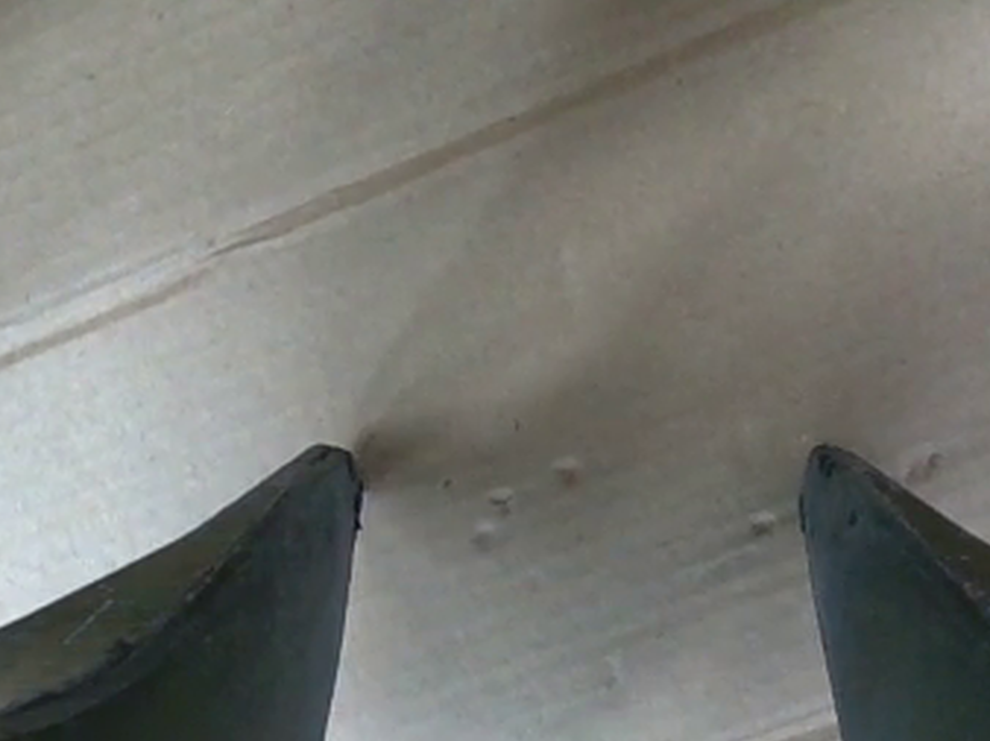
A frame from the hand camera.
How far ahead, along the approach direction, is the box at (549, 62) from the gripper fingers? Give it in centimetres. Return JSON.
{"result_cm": 4.1}

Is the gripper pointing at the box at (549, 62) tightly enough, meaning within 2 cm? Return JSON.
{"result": false}

